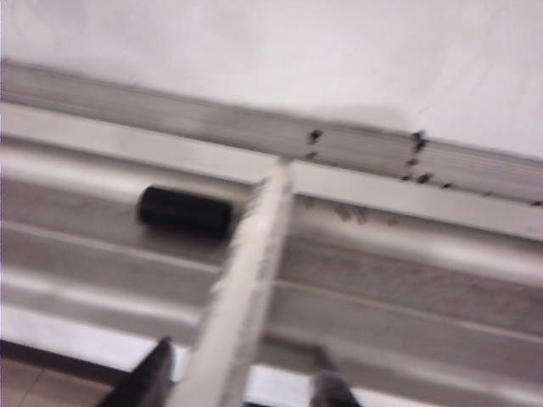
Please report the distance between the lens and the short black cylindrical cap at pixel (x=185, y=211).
about 13.9 cm
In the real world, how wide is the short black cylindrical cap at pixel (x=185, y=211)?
about 1.6 cm
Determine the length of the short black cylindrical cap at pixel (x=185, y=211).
about 3.4 cm
